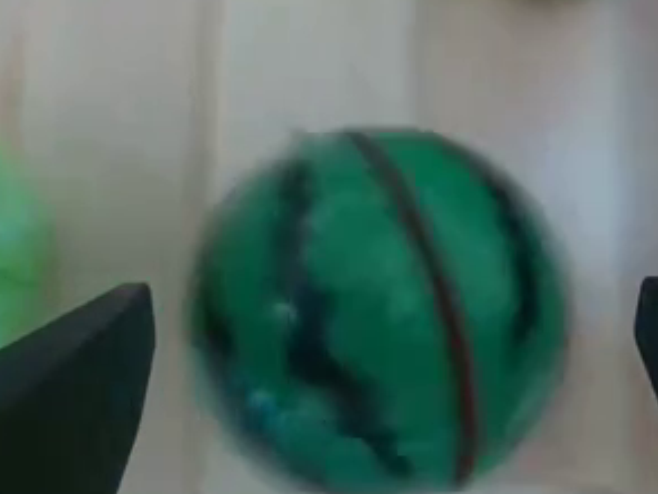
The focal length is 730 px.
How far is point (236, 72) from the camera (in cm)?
16.0
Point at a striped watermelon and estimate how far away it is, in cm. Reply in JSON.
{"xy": [378, 293], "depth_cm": 9.6}
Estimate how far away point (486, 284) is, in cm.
9.8
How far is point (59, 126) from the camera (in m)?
0.161
